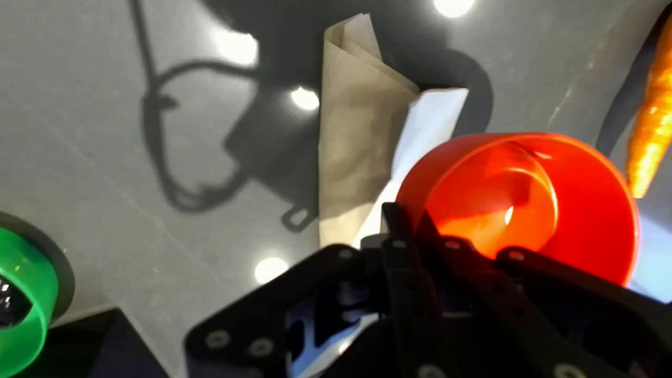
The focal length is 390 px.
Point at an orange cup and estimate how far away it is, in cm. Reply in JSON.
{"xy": [526, 190], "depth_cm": 19.4}
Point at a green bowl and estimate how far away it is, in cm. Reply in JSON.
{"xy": [27, 268], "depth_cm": 26.6}
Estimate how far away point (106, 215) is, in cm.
29.0
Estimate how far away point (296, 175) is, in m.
0.297
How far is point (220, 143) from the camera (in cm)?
27.8
